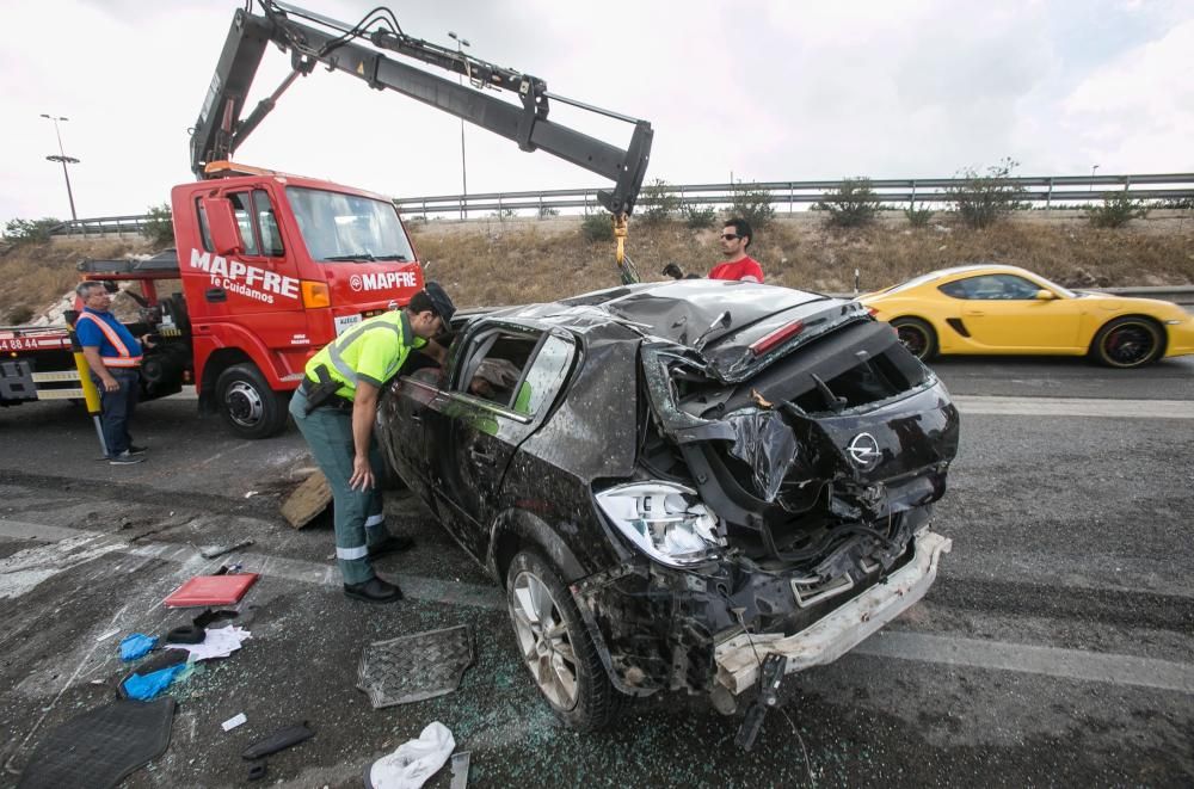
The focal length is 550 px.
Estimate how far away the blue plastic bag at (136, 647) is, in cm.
260.0
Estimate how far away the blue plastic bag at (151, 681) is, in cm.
235.0
